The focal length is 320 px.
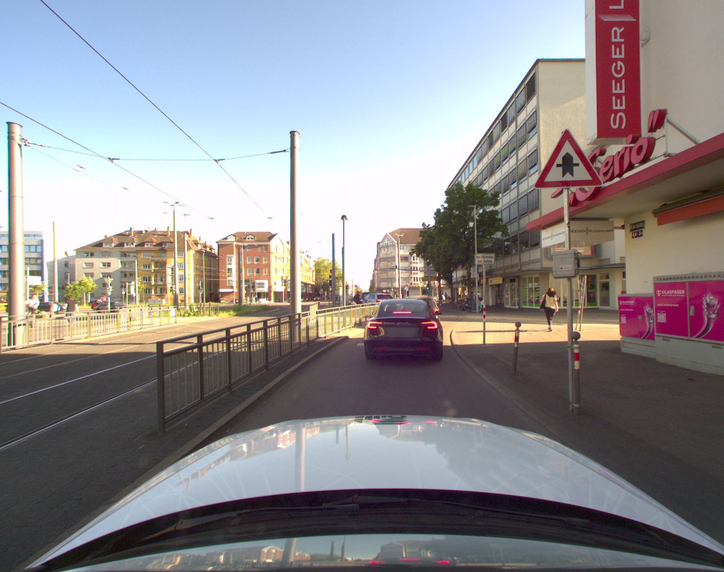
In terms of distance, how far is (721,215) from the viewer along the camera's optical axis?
18.1 ft

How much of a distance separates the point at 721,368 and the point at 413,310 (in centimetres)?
530

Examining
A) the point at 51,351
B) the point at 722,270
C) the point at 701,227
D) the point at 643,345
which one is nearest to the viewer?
the point at 722,270

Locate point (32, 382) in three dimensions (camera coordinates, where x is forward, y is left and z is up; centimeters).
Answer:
(572, 563, -164)

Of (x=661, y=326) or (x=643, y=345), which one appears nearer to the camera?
(x=661, y=326)

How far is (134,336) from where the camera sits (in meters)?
12.5

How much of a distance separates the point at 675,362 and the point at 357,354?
6.57 meters

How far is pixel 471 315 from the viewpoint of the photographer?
22.0 m

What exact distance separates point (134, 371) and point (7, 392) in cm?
166

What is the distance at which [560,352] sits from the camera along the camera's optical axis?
24.7 ft

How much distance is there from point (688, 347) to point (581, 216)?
363cm

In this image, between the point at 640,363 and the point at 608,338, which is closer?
the point at 640,363

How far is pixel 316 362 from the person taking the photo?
287 inches

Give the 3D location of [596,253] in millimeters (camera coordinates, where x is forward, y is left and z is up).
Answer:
(24103, -18223, 2448)

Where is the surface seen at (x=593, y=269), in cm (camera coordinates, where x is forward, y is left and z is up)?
(2351, -1760, 120)

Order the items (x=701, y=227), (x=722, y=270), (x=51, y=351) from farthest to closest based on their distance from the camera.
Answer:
(x=51, y=351)
(x=701, y=227)
(x=722, y=270)

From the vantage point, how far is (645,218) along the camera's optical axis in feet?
23.3

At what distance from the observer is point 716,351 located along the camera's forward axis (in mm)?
5120

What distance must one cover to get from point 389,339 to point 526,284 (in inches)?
1011

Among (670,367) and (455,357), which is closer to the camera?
(670,367)

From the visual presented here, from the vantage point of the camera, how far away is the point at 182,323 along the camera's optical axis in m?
17.8

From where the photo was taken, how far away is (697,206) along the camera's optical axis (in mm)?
5564

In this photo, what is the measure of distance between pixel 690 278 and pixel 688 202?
142cm
